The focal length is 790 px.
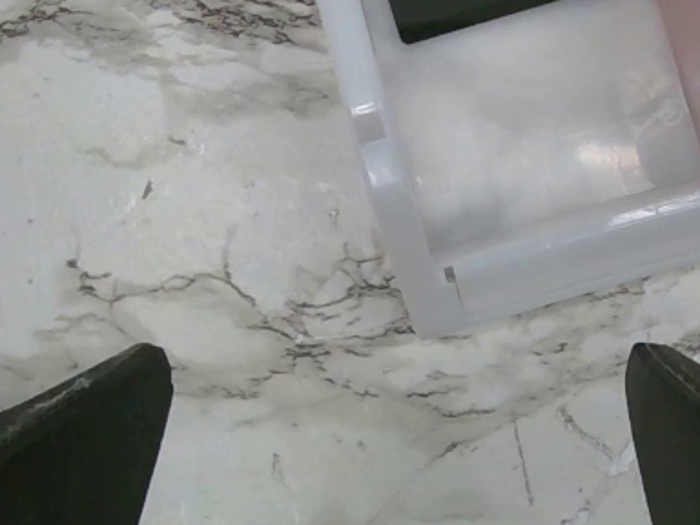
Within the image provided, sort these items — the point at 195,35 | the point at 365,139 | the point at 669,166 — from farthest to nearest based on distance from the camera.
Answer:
the point at 195,35
the point at 669,166
the point at 365,139

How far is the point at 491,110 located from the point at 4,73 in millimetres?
167

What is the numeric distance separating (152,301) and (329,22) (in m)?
0.13

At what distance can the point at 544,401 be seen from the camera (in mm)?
262

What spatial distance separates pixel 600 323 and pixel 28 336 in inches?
7.67

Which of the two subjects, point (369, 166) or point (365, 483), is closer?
point (369, 166)

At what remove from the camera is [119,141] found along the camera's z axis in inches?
11.02

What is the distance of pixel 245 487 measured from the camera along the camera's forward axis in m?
0.27

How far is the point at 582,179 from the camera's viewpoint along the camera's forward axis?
10.25 inches

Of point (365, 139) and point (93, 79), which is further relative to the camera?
point (93, 79)

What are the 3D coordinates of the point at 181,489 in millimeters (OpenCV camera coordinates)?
(-56, 77, 275)

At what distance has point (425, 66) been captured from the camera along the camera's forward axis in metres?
0.27

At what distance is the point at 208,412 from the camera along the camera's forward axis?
10.81 inches

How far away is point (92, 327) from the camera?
11.00 inches

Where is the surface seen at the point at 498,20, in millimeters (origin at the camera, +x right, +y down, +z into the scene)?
(51, -82, 265)

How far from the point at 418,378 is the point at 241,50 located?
5.01 inches

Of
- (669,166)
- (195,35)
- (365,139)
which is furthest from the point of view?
(195,35)

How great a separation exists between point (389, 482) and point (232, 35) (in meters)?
0.16

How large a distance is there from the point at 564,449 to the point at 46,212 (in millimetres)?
194

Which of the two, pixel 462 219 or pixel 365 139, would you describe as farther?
pixel 462 219

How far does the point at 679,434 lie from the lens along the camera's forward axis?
11.6cm

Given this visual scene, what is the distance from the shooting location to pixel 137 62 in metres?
0.28

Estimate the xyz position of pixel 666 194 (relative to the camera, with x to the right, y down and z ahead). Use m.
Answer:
(0.090, -0.020, 0.217)
